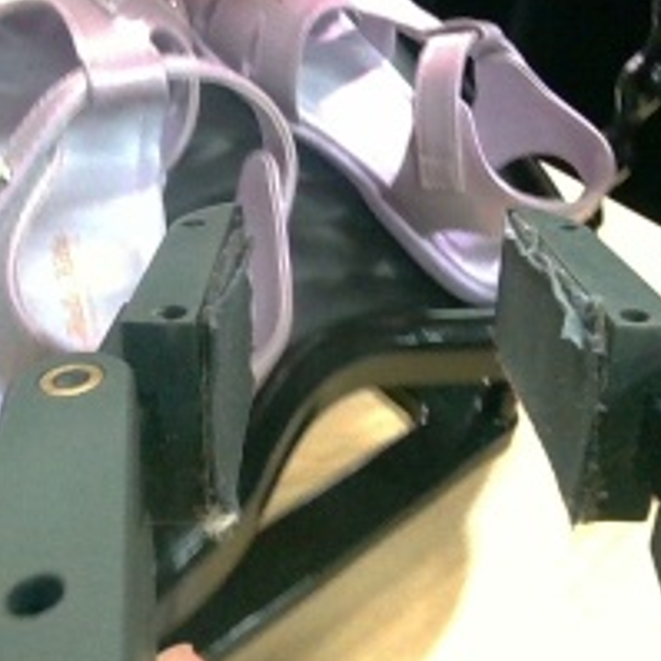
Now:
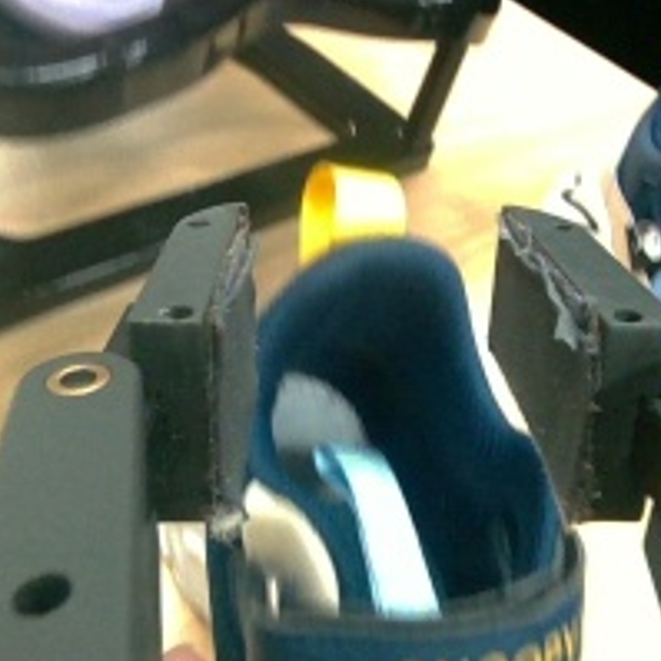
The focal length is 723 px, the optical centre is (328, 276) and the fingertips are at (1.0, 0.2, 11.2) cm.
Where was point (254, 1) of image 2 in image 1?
[327, 378]
